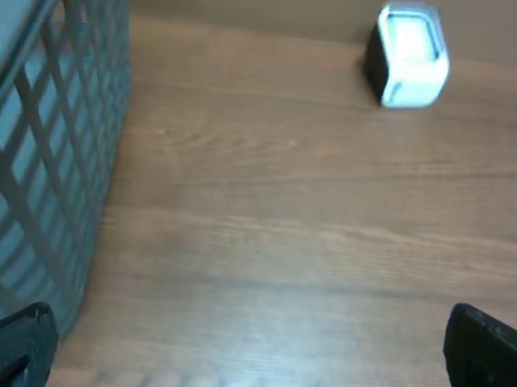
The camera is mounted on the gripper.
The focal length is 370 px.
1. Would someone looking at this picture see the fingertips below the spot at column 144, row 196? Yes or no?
Yes
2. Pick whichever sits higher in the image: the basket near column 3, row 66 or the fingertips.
The basket near column 3, row 66
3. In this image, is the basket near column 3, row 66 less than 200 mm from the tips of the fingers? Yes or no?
Yes
